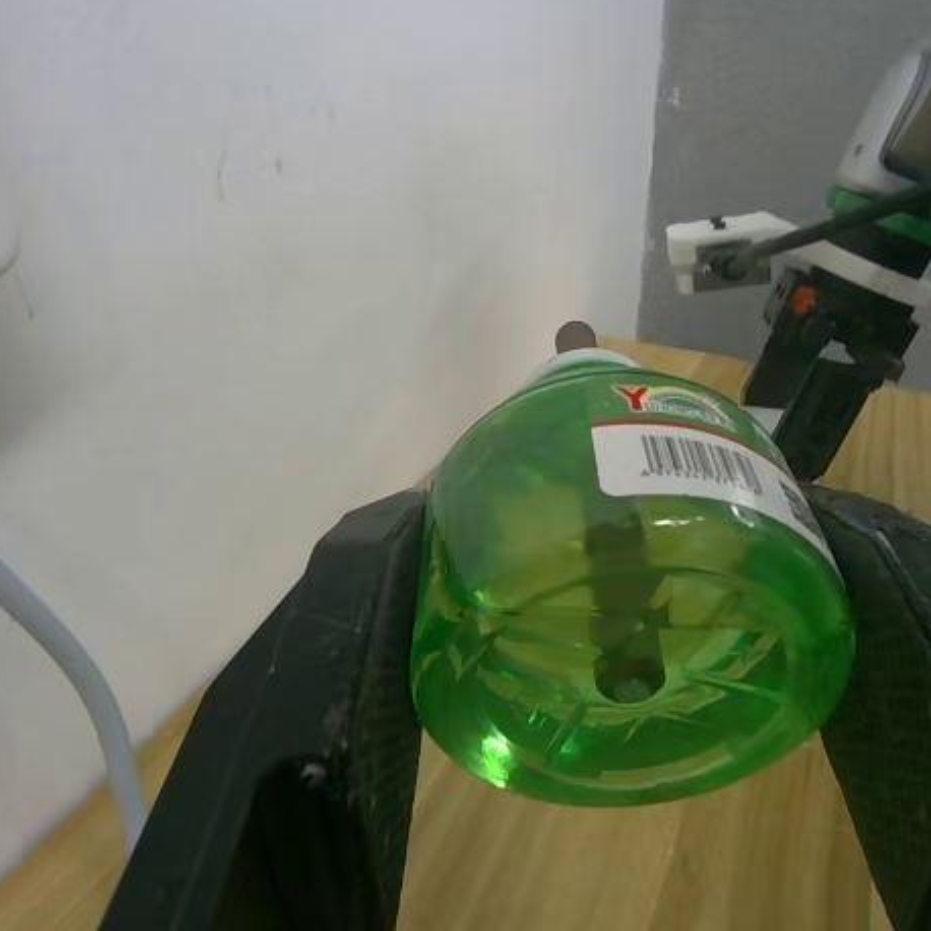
How wide does the green translucent liquid bottle measure (centimetres)? Just the number.
=> 4.1
Checking: how far is the green translucent liquid bottle from my camera right now (centimetres)? Just the number.
=> 7.1
